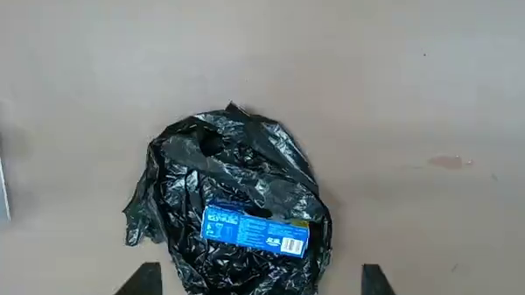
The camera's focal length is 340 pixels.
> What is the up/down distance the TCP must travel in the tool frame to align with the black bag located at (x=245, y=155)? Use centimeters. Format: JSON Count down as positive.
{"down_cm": -1.0}
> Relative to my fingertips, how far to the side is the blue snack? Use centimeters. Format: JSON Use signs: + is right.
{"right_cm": -4.2}
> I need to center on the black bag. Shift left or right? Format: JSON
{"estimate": "left"}
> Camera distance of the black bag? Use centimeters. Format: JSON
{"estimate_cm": 51.6}
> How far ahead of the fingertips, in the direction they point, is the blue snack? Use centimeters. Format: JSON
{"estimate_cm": 39.4}
